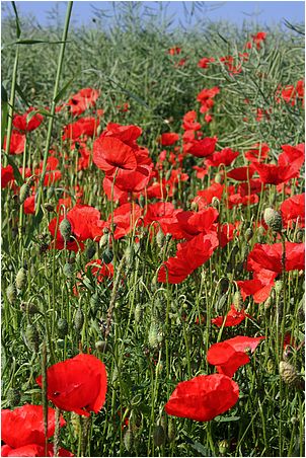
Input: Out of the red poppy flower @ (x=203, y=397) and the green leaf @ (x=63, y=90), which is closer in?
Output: The red poppy flower.
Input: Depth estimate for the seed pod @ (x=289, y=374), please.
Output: 111 cm.
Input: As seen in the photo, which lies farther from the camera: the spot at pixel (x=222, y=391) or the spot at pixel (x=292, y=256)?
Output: The spot at pixel (x=292, y=256).
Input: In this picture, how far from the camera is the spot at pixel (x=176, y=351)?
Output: 141 cm.
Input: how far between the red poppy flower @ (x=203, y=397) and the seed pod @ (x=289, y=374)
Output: 10 cm.
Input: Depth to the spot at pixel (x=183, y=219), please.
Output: 147 cm.
